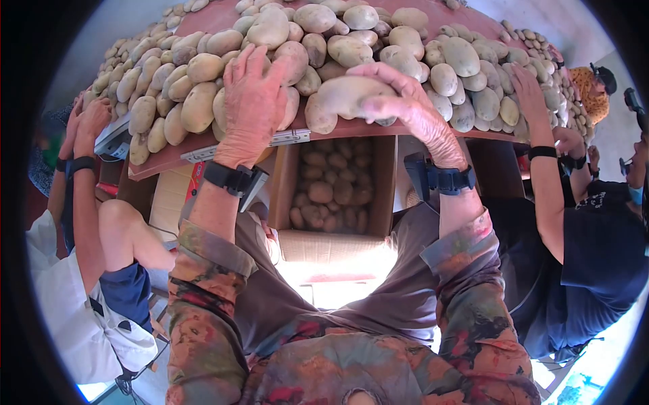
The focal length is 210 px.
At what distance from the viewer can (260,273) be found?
29.2 centimetres

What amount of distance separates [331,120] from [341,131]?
0.059m

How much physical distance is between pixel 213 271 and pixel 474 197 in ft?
1.104

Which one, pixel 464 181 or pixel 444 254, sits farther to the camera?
pixel 444 254

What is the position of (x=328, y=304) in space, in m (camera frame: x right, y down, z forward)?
(-0.047, 0.309, 0.627)

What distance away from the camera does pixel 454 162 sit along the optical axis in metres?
0.222

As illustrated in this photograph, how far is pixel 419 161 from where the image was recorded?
10.26 inches

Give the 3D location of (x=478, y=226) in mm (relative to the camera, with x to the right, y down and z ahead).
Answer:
(178, 23, 231)

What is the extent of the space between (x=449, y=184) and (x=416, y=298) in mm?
206

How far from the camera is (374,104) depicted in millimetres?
198

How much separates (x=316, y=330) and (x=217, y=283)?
0.188 metres

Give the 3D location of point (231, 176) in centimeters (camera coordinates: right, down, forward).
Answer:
(-12.1, -3.6, 20.3)

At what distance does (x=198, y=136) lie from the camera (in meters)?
0.294

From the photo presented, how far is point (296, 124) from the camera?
323mm

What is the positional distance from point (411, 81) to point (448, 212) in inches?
6.83

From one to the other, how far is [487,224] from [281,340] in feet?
1.222

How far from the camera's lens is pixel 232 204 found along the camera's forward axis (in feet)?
0.722

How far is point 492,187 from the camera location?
63.1 centimetres

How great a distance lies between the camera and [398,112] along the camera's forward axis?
0.643 ft
